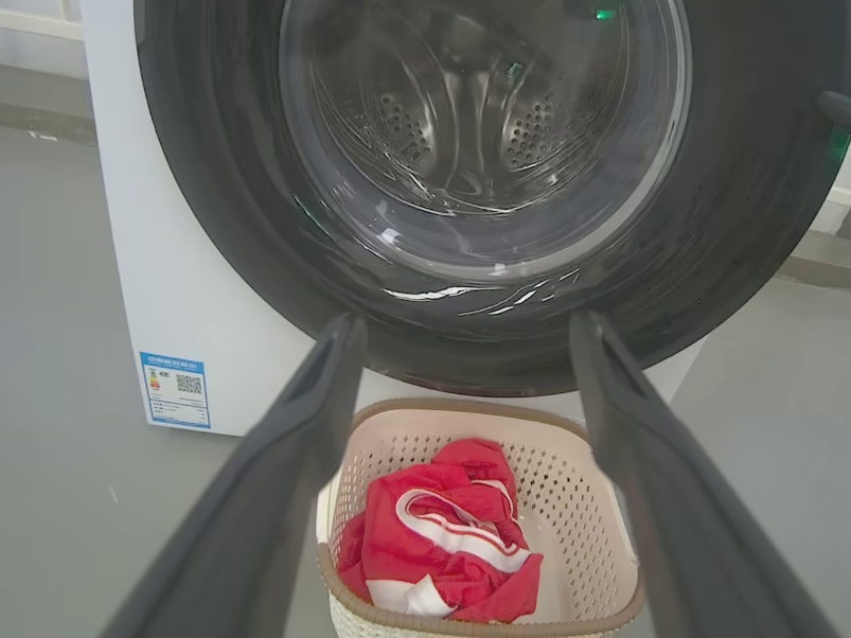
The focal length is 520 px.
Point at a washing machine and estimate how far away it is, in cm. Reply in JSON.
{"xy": [459, 83], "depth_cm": 45.1}
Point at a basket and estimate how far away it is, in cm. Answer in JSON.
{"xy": [590, 597], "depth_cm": 52.1}
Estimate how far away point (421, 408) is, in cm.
57.7
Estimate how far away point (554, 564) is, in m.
0.591
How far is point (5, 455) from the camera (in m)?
0.572
